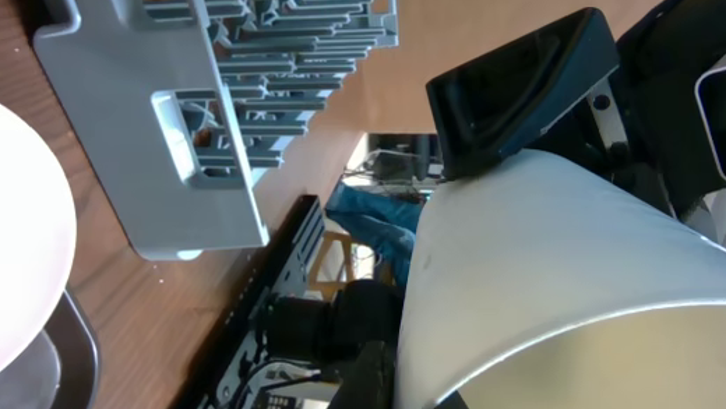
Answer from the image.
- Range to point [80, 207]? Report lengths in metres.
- 0.286 metres
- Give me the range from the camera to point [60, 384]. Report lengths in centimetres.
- 27.5 centimetres
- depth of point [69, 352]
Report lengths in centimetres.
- 27.6 centimetres
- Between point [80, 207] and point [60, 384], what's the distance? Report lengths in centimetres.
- 10.4 centimetres
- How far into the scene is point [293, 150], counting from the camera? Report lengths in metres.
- 0.590 metres
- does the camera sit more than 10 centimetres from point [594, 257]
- No
